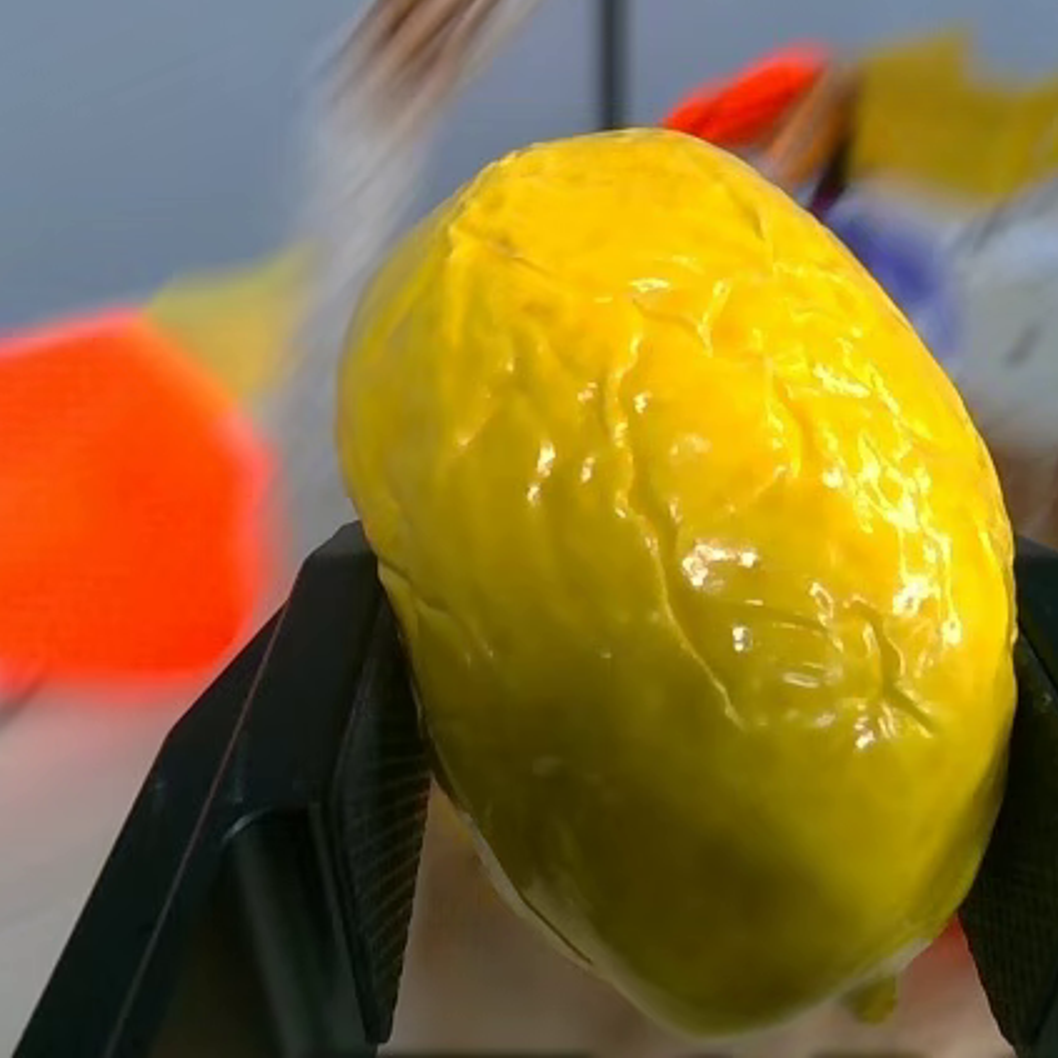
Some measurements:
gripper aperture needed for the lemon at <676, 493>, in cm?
4.4 cm.
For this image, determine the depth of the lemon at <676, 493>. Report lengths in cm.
6.0 cm.
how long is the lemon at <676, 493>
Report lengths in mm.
65 mm.
